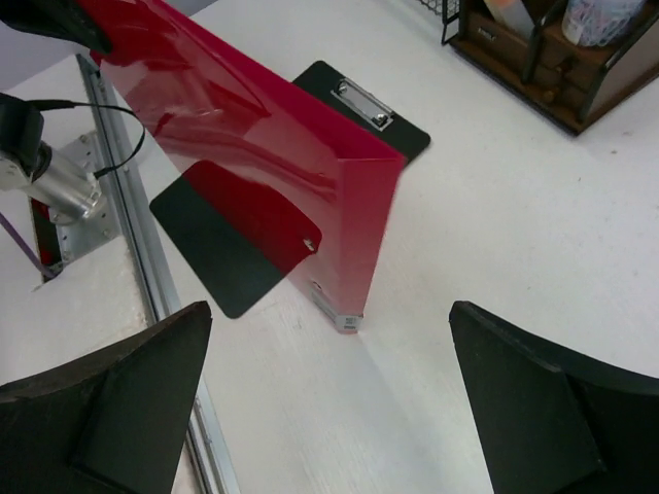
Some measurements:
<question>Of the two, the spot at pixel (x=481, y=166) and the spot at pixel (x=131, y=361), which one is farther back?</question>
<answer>the spot at pixel (x=481, y=166)</answer>
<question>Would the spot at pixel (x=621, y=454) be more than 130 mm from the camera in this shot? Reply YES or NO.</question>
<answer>NO</answer>
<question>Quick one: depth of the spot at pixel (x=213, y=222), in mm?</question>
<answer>494 mm</answer>
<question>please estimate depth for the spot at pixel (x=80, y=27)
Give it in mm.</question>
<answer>213 mm</answer>
